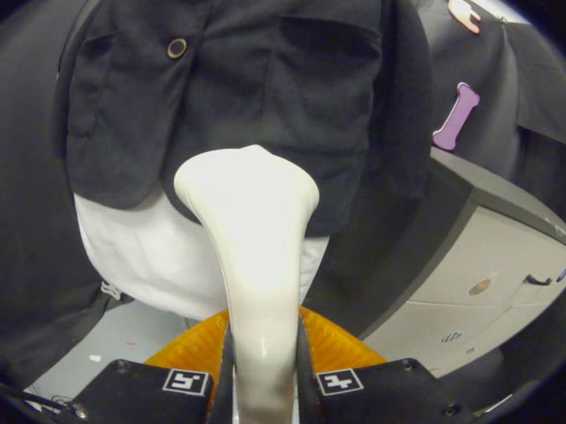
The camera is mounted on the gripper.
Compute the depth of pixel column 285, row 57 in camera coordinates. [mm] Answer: Roughly 153 mm from the viewpoint.
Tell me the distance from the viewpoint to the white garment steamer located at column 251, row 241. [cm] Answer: Estimated at 12.8 cm.
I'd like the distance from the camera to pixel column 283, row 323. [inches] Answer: 4.3 in, roughly.
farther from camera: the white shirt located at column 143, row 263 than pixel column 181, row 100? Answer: yes
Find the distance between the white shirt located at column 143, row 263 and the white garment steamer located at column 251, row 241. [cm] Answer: Somewhere around 20.0 cm.
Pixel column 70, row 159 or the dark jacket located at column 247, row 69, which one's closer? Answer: The dark jacket located at column 247, row 69 is nearer the lens.
